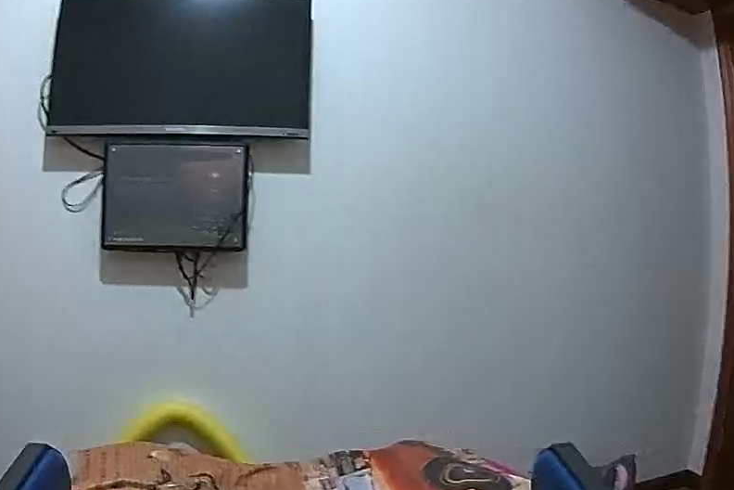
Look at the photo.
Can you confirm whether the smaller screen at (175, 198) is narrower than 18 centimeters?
No.

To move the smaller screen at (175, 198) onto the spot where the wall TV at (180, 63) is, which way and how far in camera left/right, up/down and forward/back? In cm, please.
0.3 centimeters right, then 37.5 centimeters up, then 2.7 centimeters back.

